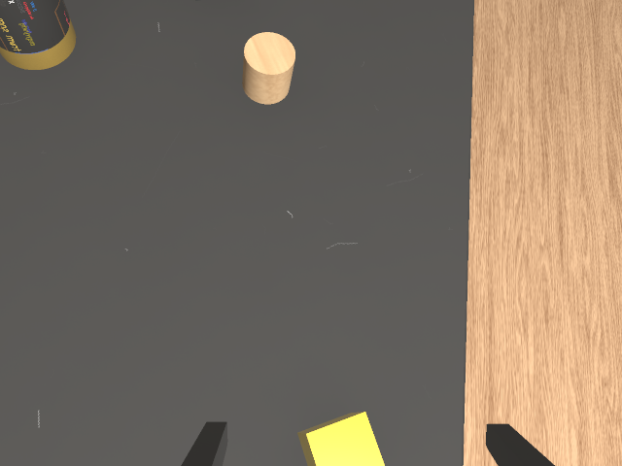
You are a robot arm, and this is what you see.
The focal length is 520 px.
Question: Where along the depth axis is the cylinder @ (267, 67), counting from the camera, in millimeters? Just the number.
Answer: 305

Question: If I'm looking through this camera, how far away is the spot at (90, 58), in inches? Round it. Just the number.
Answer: 13

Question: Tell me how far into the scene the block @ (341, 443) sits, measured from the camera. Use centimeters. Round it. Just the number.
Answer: 24

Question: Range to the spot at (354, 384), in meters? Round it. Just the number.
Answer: 0.28

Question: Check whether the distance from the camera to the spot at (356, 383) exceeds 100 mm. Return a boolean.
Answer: true

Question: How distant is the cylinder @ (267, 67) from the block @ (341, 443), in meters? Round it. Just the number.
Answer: 0.21

